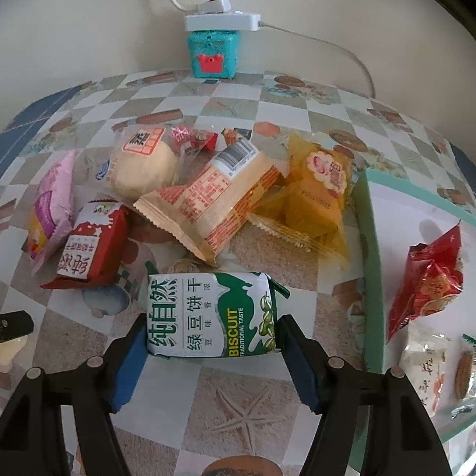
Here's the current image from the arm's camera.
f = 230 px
**Tell me if the green-bean biscuit pack is wider than 5 centimeters. Format: JSON**
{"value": false}

**I'd like the real length of the green-bean biscuit pack, please. (in centimetres) Format: JSON**
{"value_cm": 6.1}

**how far the green-bean biscuit pack seen at (211,316) from the teal-rimmed tray seen at (369,255)
(in centimetres) Format: JSON**
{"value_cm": 12.1}

**Give me the range from the camera to the green-bean biscuit pack. (in centimetres) Format: JSON**
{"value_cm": 9.9}

